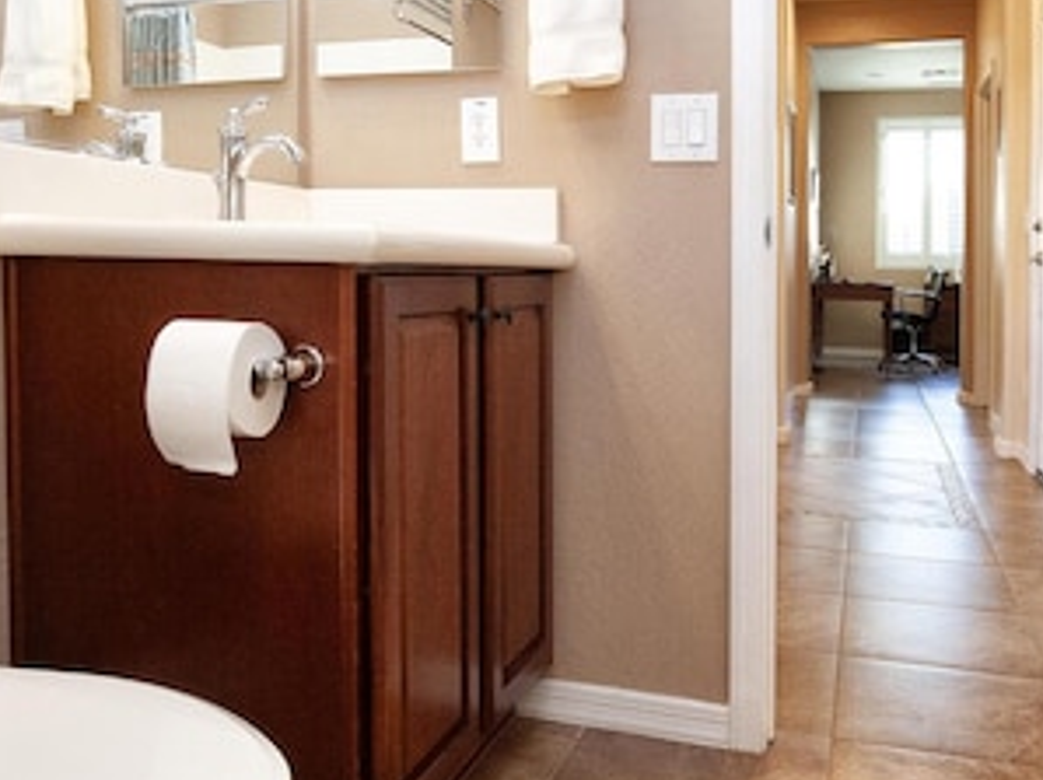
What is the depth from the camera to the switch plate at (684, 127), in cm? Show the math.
Edge pixels: (684, 92), (684, 163)
True span across the view ≈ 12.3 cm
Span in pixels = 163 - 92 = 71 px
Focal length ≈ 1030 px
Depth = focal length · true span / span in pixels = 1030 · 12.3 / 71 = 178.4 cm
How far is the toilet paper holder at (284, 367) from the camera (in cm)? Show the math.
Edge pixels: (251, 367), (327, 367)
True span across the view ≈ 8.4 cm
Span in pixels = 327 - 251 = 76 px
Depth = focal length · true span / span in pixels = 1030 · 8.4 / 76 = 113.8 cm
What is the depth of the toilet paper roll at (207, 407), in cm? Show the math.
Edge pixels: (217, 318), (218, 477)
True span across the view ≈ 16.6 cm
Span in pixels = √((218 - 217)² + (477 - 318)²) = 159 px
Depth = focal length · true span / span in pixels = 1030 · 16.6 / 159 = 107.5 cm
